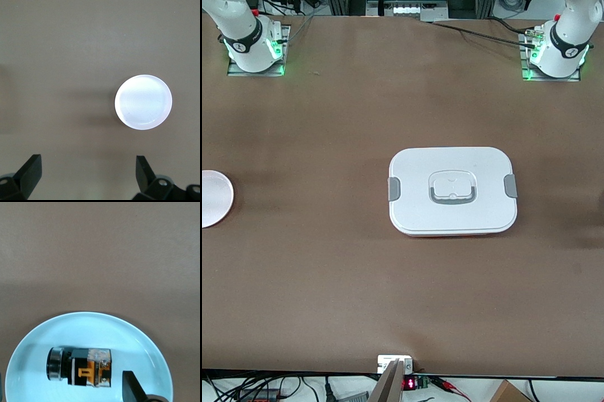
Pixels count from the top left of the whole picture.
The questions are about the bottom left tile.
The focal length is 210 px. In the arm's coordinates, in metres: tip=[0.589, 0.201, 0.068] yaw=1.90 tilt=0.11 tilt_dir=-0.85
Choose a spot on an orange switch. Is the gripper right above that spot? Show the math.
Orange switch: at (80, 365)
Spot straight below the gripper: (71, 350)
Gap right in the picture ~ 0.009 m
Gap up in the picture ~ -0.011 m
Picture right, in the arm's axes = (cos(yaw), sin(yaw)) = (cos(1.90), sin(1.90)) = (-0.323, 0.946)
Picture up, in the arm's axes = (-sin(yaw), cos(yaw)) = (-0.946, -0.323)
Move = gap right * picture right + gap up * picture up = 0.009 * (-0.323, 0.946) + (-0.011) * (-0.946, -0.323) = (0.007, 0.012) m
Goal = tip + move = (0.589, 0.201) + (0.007, 0.012) = (0.596, 0.213) m
Distance to move = sqrt(0.007**2 + 0.012**2) = 0.014 m
Lined up (within 0.02 m)? 0.014 < 0.02, so yes
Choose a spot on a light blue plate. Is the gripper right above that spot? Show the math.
Light blue plate: at (24, 372)
Spot straight below the gripper: (71, 350)
Gap right in the picture ~ -0.060 m
Gap up in the picture ~ -0.036 m
Picture right, in the arm's axes = (cos(yaw), sin(yaw)) = (cos(1.90), sin(1.90)) = (-0.323, 0.946)
Picture up, in the arm's axes = (-sin(yaw), cos(yaw)) = (-0.946, -0.323)
Move = gap right * picture right + gap up * picture up = -0.060 * (-0.323, 0.946) + (-0.036) * (-0.946, -0.323) = (0.053, -0.045) m
Goal = tip + move = (0.589, 0.201) + (0.053, -0.045) = (0.642, 0.156) m
Distance to move = sqrt(0.053**2 + (-0.045)**2) = 0.070 m
Lined up (within 0.02 m)? 0.070 >= 0.02, so no
